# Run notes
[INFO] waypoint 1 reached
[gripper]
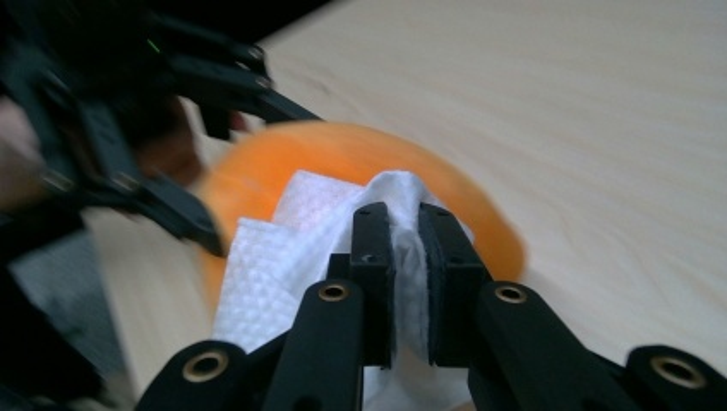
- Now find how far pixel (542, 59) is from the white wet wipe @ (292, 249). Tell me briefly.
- About 32.7 cm apart.
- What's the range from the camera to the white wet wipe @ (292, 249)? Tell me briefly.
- It's 11.0 cm away.
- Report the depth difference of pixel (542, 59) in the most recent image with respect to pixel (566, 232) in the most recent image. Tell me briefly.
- About 12.1 cm further away.
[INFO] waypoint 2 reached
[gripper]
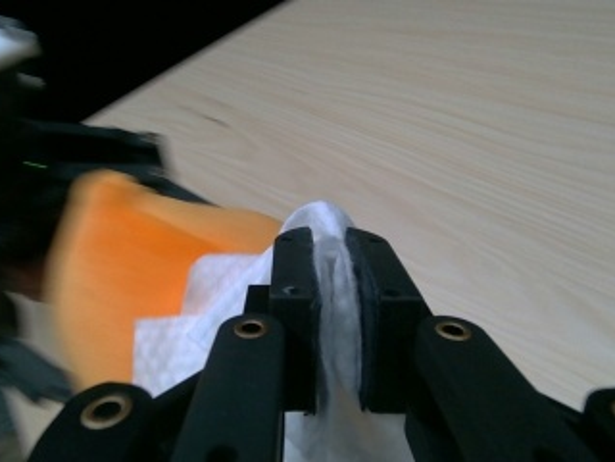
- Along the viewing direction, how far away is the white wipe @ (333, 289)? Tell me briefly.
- Roughly 9.0 cm.
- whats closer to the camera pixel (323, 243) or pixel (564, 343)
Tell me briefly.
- The nearer one is pixel (323, 243).
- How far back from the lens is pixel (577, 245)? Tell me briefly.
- 23.5 cm or so.
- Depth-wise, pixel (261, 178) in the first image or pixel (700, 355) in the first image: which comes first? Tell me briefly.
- Pretty sure it's pixel (261, 178) in the first image.
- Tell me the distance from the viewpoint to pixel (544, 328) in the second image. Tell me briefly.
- I'd estimate 20.7 cm.
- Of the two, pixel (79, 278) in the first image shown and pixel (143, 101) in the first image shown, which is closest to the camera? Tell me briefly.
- It's pixel (143, 101) in the first image shown.
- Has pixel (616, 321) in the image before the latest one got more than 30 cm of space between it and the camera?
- nope
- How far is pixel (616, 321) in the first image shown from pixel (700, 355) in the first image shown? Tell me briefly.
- 3.1 cm or so.
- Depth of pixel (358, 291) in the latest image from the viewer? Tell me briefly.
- 8.9 cm or so.
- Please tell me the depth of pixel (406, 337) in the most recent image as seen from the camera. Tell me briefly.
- 7.6 cm, roughly.
